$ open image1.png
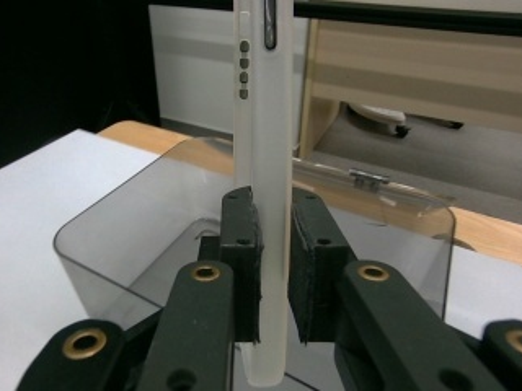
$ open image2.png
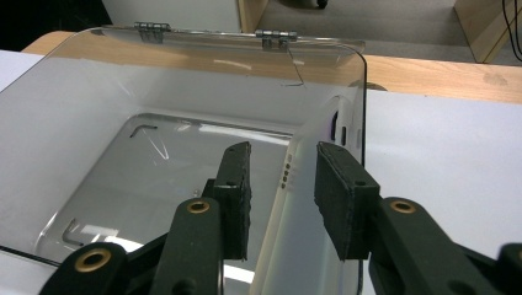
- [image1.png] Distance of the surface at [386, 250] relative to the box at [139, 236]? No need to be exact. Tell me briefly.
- Approximately 21 cm.
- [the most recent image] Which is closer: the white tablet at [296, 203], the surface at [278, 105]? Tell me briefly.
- The closer one is the white tablet at [296, 203].
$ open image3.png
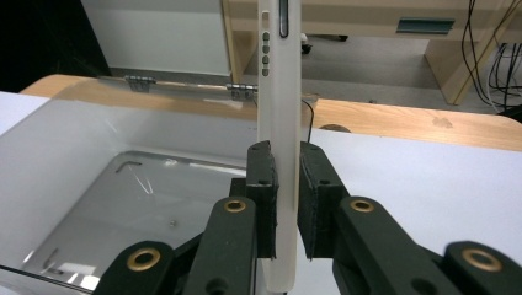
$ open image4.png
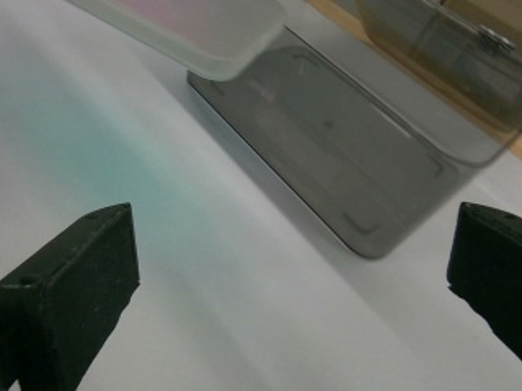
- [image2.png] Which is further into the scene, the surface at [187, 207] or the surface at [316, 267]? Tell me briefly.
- That would be the surface at [316, 267].
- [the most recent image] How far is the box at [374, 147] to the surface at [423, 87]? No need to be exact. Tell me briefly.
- ~14 cm
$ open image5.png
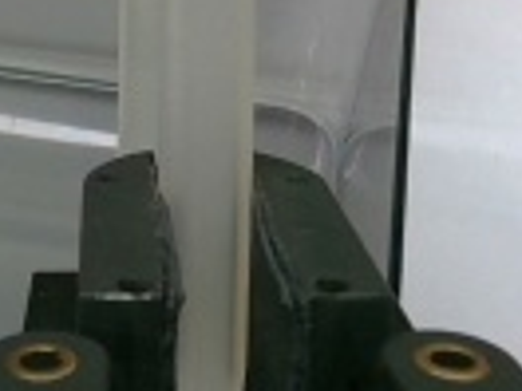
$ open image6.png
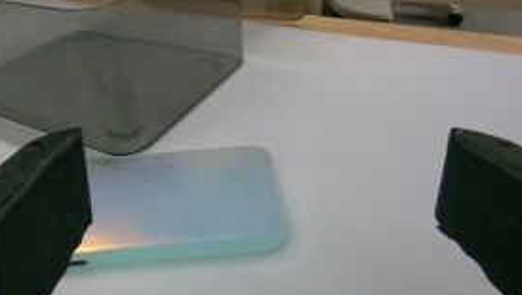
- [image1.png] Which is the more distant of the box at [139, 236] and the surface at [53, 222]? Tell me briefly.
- I'd go with the surface at [53, 222].
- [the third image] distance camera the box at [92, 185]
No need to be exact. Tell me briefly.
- That's 29 cm.
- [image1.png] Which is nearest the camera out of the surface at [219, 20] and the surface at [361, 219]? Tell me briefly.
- The surface at [361, 219] is the nearer one.
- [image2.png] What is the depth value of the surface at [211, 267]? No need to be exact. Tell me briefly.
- Estimated at 5 cm.
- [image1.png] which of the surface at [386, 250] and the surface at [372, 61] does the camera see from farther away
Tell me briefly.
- I'd go with the surface at [372, 61].
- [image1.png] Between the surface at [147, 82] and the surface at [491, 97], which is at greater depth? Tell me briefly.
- The surface at [147, 82] is the farther one.
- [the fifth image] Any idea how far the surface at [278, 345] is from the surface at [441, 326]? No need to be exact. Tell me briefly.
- Around 14 cm.
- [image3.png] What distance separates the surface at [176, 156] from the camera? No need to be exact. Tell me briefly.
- 31 cm.
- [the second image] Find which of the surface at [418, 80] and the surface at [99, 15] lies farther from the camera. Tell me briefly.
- The surface at [99, 15] is deeper.
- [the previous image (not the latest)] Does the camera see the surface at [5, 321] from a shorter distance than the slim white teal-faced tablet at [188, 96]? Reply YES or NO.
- NO.
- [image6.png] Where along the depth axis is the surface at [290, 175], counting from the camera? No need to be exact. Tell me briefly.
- Close to 24 cm.
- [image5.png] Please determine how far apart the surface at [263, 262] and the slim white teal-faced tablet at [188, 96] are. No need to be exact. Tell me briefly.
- That's roughly 2 cm.
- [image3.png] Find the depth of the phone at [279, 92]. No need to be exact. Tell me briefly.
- Approximately 8 cm.
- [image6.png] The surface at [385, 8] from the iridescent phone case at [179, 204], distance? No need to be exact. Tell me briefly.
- roughly 183 cm
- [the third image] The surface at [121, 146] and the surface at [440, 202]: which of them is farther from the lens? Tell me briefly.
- I think the surface at [121, 146].
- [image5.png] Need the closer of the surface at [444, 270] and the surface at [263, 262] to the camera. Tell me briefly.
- It looks like the surface at [263, 262] is nearer.
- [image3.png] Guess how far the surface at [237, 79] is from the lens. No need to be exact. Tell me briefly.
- Maybe 154 cm.
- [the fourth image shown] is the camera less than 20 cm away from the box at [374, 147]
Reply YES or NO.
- NO.
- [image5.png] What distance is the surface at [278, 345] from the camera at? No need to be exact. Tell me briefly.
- About 8 cm from the camera.
